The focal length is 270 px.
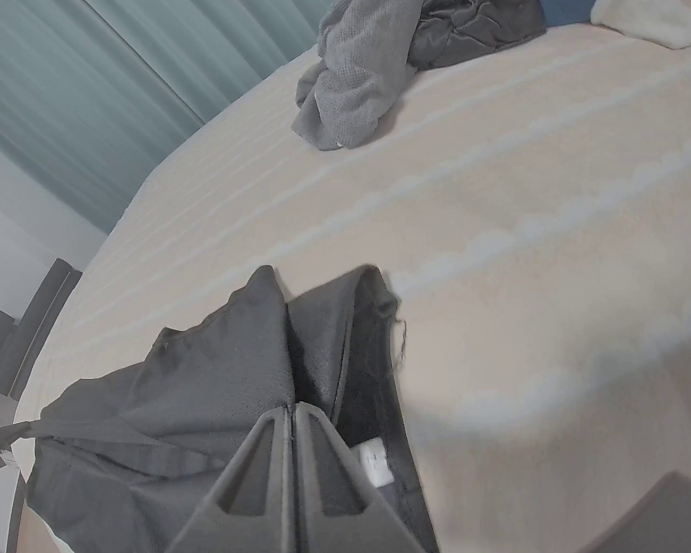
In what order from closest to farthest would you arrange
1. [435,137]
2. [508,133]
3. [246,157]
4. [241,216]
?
[508,133]
[435,137]
[241,216]
[246,157]

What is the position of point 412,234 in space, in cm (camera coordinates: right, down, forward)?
(4.3, -2.6, 17.7)

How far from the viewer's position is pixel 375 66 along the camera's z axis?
24.1cm

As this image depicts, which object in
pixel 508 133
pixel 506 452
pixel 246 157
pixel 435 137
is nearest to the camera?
pixel 506 452

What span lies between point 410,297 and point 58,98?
234.1cm

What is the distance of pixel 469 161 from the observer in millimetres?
186

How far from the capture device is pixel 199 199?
441 millimetres

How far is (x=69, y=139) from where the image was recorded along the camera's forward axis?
3.891 ft

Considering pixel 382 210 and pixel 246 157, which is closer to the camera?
pixel 382 210

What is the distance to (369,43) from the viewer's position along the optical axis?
22.8cm

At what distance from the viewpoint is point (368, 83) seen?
0.233m

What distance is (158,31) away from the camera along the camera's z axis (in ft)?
2.906

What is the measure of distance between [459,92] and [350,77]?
0.109 meters

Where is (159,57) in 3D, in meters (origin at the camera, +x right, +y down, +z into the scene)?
(-0.932, -1.185, 0.989)

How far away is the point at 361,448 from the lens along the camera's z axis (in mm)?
116

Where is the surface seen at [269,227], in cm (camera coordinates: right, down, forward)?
(-7.4, -4.8, 26.0)

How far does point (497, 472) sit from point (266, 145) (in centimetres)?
47.1

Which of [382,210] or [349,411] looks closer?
[349,411]

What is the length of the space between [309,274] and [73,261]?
2.645 m

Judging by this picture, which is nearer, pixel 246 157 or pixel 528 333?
pixel 528 333

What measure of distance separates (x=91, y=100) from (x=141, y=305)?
184.8 centimetres

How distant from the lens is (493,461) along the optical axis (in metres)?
0.095

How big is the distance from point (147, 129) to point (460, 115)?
1.852m
